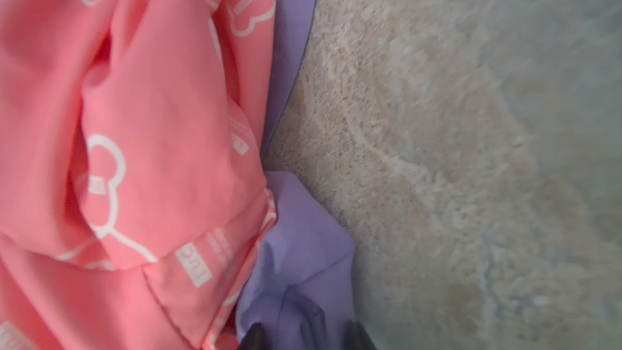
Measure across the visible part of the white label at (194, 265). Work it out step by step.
Real span ≈ 1.3 cm
Edges: (182, 246), (205, 282)
Apparent span = √((205 - 182)² + (282 - 246)²) = 43 px
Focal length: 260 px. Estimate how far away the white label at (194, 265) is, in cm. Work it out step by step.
Depth = focal length × real span / apparent span = 260 × 1.3 / 43 = 7.9 cm
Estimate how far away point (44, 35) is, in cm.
7.3
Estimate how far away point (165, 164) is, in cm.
7.2
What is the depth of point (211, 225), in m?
0.081
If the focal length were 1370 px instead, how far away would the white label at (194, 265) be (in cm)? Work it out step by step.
Depth = focal length × real span / apparent span = 1370 × 1.3 / 43 = 41.4 cm
